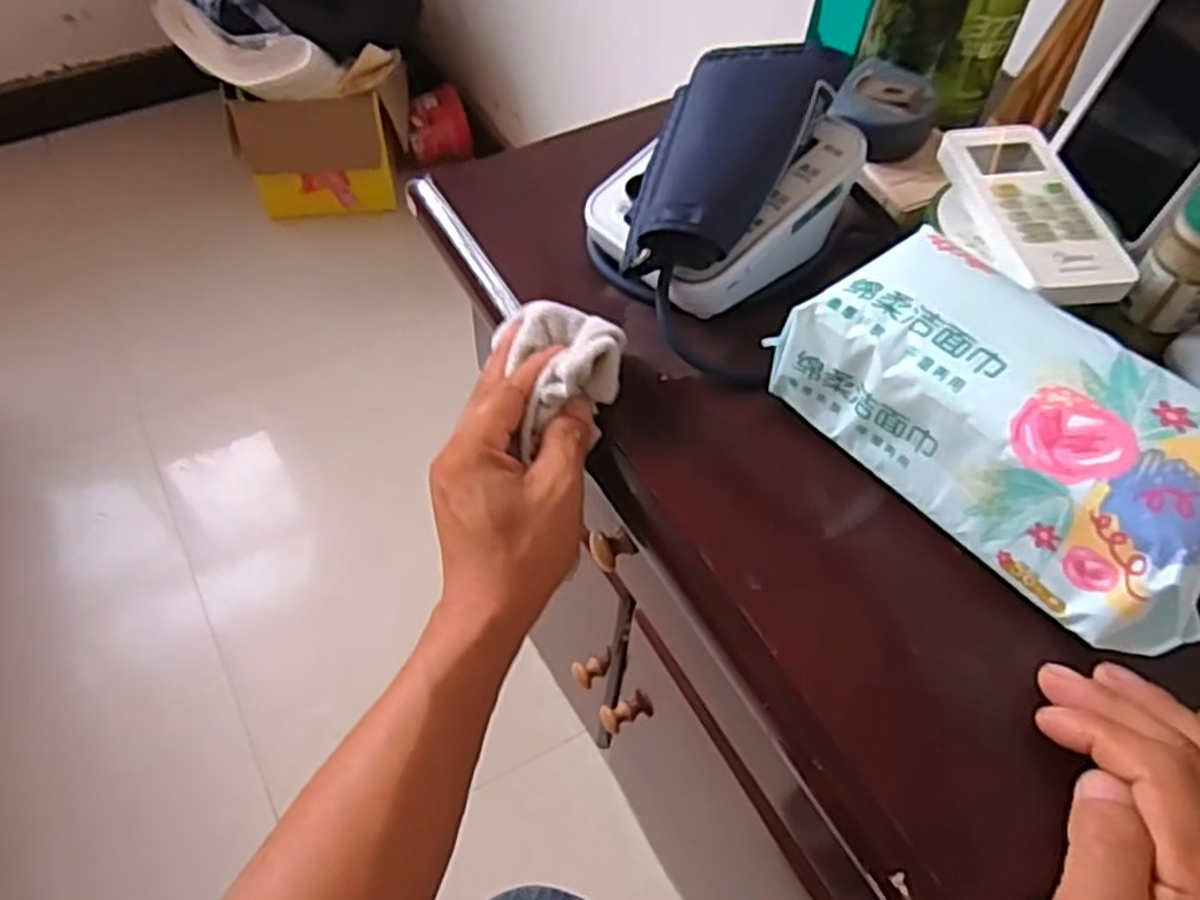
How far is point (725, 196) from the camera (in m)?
0.403
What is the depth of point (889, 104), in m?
0.495
